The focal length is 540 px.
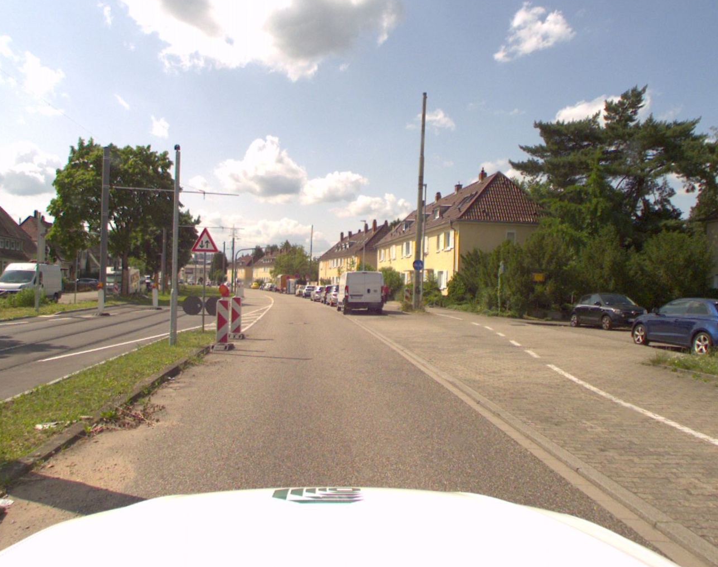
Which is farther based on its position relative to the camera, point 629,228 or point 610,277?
point 629,228

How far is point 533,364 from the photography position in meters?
10.6

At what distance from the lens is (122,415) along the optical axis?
6.05 meters

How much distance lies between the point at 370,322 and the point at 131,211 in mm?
26404

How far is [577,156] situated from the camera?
34.9 metres

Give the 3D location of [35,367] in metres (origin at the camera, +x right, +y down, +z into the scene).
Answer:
(-6.08, 1.57, 9.58)

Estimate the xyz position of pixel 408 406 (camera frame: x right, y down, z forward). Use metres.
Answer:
(0.58, 1.52, 6.84)

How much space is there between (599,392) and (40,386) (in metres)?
7.78

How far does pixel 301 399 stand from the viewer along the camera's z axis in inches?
282

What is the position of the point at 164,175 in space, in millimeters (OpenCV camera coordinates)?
(-15777, -8574, 41961)

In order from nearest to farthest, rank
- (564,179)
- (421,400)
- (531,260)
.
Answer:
(421,400) → (531,260) → (564,179)

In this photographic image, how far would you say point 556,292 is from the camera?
1118 inches

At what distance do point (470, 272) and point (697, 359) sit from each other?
25.0 meters

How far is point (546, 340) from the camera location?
15.9 m

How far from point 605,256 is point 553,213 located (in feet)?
24.3

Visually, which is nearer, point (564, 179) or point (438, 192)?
point (564, 179)

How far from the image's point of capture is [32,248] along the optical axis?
61.1 m

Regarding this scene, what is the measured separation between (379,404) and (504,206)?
35584 millimetres

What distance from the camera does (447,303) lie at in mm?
34710

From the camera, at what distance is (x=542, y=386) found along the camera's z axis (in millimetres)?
8326

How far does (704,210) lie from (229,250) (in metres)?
43.9

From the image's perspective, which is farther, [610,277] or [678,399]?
[610,277]

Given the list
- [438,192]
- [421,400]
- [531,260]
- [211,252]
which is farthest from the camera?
[438,192]
